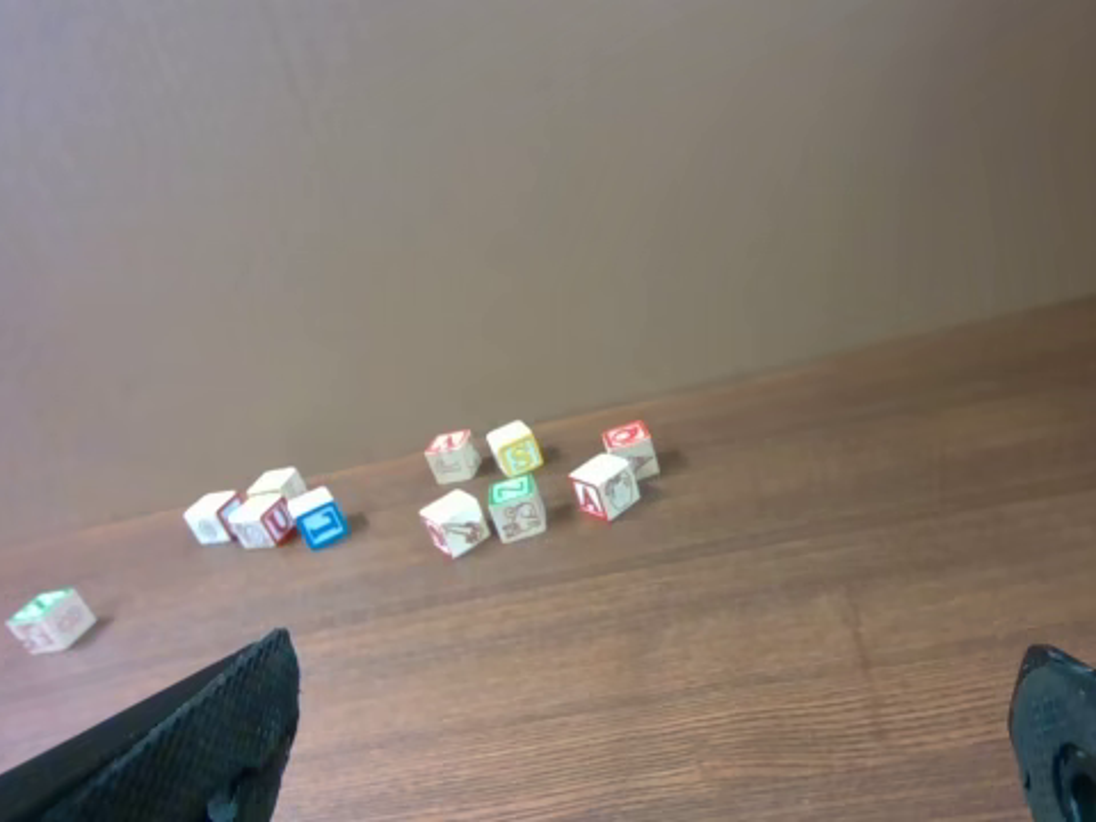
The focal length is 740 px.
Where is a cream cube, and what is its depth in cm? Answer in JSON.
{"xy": [450, 514], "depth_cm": 47.5}
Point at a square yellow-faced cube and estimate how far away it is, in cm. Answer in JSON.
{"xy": [512, 441], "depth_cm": 55.1}
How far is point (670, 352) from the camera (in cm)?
61.9
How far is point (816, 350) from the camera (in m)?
0.622
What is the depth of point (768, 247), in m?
0.583
